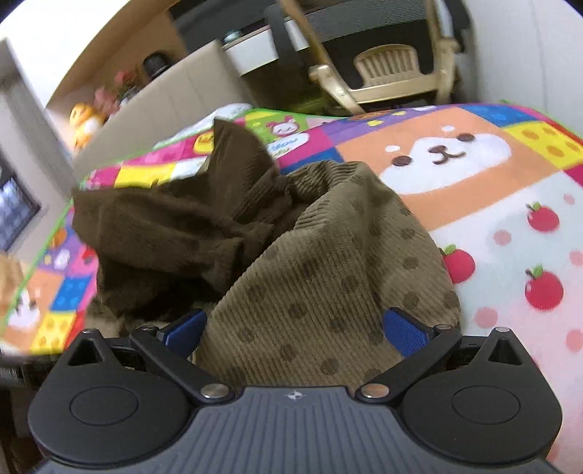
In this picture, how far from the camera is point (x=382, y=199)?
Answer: 6.8 inches
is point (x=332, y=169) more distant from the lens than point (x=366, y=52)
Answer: no
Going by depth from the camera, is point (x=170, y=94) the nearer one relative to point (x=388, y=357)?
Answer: no
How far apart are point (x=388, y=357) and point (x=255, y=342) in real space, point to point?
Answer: 2.4 inches
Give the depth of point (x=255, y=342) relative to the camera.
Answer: 4.6 inches
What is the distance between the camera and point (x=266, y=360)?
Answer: 4.6 inches
